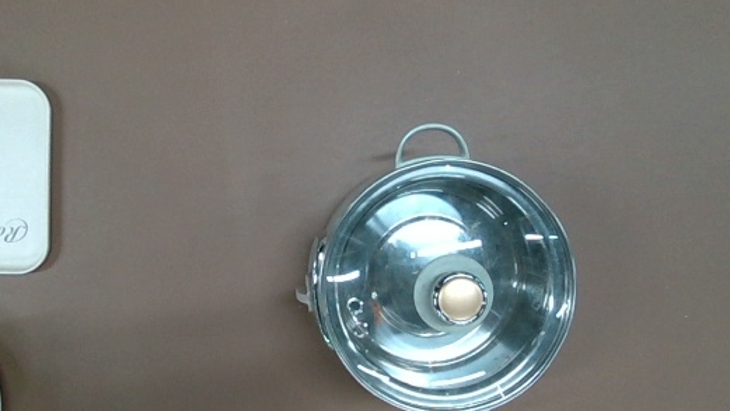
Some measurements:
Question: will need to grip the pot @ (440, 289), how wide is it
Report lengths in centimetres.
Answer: 24.7 centimetres

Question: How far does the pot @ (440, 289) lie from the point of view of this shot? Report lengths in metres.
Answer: Roughly 0.457 metres from the viewpoint.

